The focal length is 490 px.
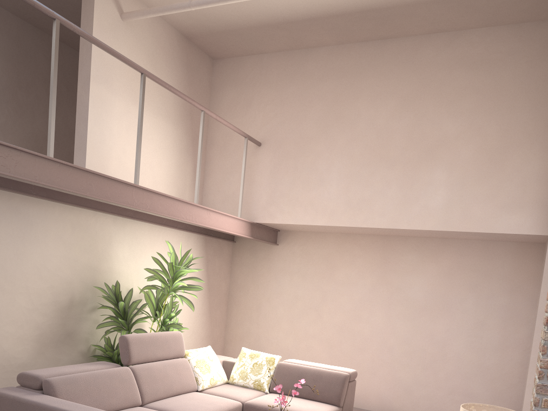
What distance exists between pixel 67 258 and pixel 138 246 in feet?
3.09

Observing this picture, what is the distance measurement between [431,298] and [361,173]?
5.59ft

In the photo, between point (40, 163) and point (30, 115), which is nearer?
point (40, 163)

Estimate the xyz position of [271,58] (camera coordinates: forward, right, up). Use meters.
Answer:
(6.61, -0.02, 1.71)

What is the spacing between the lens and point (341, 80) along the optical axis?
241 inches

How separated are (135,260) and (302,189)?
6.92 ft

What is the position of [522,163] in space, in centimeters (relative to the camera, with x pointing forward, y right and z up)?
(505, 246, 41)

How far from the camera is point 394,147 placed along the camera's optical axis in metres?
5.68

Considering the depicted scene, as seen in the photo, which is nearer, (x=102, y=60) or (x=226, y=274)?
(x=102, y=60)

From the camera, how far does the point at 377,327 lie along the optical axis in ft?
19.8

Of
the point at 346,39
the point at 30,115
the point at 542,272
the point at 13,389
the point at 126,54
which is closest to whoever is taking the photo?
the point at 13,389

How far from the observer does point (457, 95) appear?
548cm

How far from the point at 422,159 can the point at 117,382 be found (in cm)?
383

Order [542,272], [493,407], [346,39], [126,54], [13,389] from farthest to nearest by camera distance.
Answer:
1. [346,39]
2. [126,54]
3. [542,272]
4. [13,389]
5. [493,407]

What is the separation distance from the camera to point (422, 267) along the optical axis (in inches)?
233

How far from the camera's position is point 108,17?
17.8 feet

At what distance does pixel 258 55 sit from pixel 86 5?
209cm

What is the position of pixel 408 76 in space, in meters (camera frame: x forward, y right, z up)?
(5.77, 1.45, 1.34)

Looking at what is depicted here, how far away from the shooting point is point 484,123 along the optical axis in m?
5.30

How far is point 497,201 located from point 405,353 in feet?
6.78

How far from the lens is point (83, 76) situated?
206 inches

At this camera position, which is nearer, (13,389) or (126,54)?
(13,389)

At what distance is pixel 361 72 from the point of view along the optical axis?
6.03m
